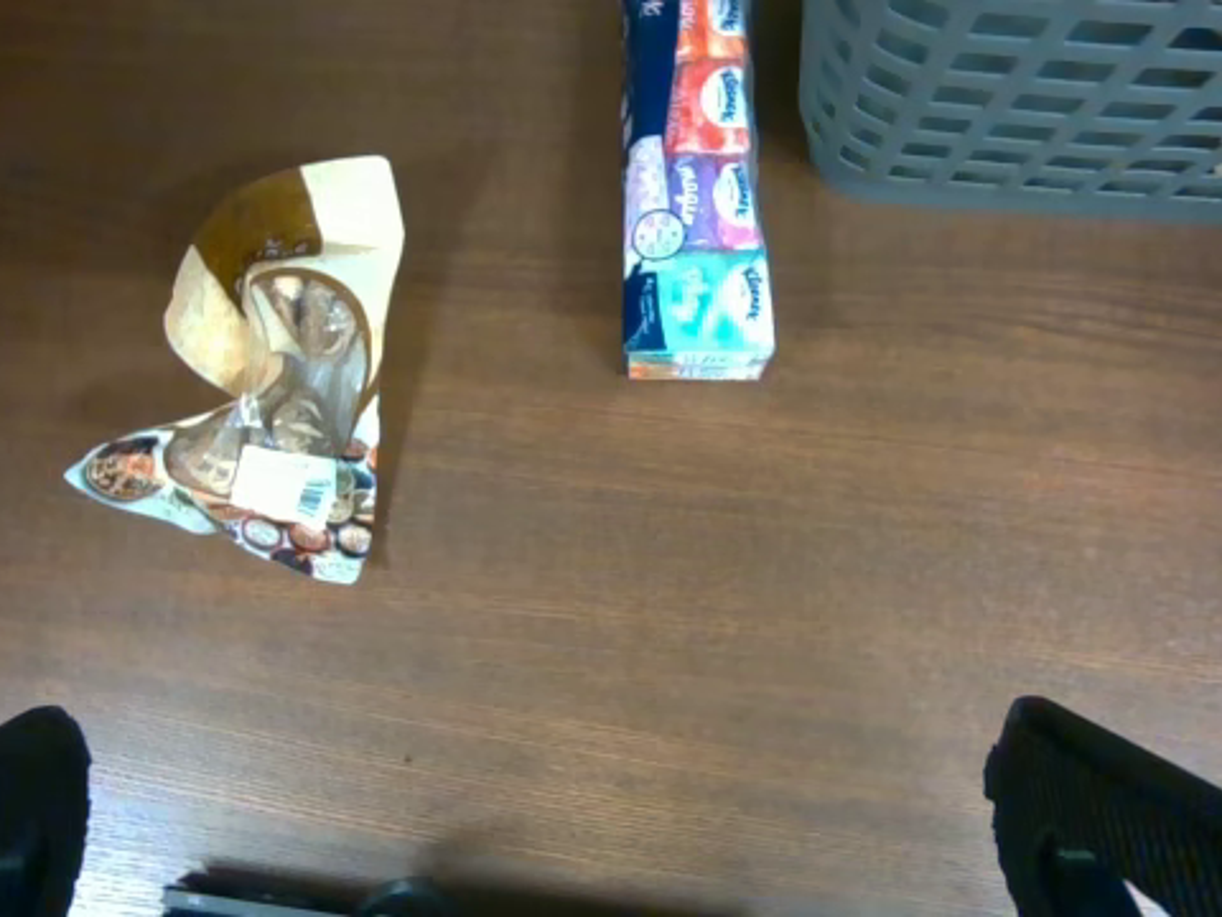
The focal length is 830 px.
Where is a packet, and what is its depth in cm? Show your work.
Location: (255, 472)
Edge pixels: (210, 533), (342, 160)
Size in the image = √((342 - 210)² + (533 - 160)²) = 396 px
Real size ≈ 19.9 cm
Depth = focal length × real size / size in the image = 830 × 19.9 / 396 = 41.7 cm
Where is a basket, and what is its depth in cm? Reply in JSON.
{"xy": [1190, 110], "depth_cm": 34.4}
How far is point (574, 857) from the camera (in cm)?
40.2
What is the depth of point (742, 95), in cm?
42.2
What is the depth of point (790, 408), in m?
0.445
